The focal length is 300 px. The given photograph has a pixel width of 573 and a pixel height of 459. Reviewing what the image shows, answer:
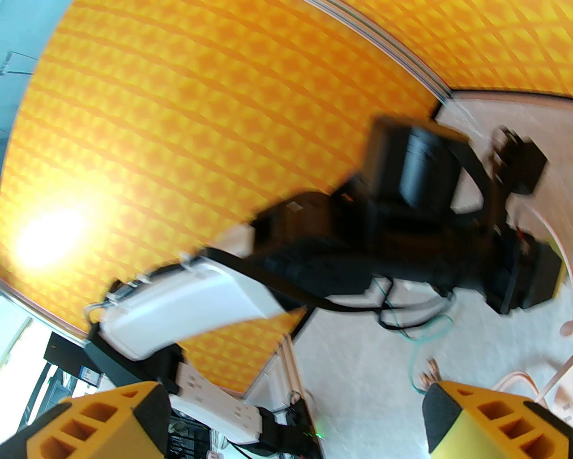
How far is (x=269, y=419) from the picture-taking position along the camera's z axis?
44.3cm

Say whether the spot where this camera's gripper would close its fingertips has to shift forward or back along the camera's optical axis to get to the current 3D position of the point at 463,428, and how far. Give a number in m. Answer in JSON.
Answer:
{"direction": "back", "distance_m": 0.029}

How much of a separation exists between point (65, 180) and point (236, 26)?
505 mm

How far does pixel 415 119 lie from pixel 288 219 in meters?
0.111

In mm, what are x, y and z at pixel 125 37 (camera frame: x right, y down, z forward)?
(-349, -441, 429)

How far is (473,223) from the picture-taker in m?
0.201

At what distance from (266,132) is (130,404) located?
0.578 m

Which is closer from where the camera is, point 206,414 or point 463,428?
point 463,428

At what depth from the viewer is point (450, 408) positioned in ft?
0.233

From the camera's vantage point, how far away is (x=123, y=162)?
1.784 ft

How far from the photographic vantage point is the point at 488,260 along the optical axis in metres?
0.196

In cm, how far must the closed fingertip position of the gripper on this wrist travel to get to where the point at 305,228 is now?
12.1

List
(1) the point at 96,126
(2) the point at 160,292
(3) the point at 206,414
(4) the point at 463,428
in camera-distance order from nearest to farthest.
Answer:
(4) the point at 463,428 → (2) the point at 160,292 → (3) the point at 206,414 → (1) the point at 96,126

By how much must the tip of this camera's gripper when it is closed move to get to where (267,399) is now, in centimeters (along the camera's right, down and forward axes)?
(-6.0, 34.6, 61.4)

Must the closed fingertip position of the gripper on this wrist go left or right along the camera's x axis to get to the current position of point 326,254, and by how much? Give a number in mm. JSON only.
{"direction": "right", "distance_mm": 21}

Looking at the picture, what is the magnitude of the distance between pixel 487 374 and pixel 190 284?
33.3cm

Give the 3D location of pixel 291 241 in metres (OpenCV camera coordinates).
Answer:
(0.001, -0.003, 0.190)

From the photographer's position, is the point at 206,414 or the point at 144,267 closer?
the point at 206,414

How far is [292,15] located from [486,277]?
0.592 meters

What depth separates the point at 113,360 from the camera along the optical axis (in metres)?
0.242

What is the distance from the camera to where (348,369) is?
0.501 meters

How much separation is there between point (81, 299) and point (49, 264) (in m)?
0.132

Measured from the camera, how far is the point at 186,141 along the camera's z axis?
1.821ft

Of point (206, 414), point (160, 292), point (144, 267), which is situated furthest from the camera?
point (144, 267)

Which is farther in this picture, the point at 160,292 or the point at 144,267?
the point at 144,267

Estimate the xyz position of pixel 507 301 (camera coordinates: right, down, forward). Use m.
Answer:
(0.166, 0.042, 0.179)
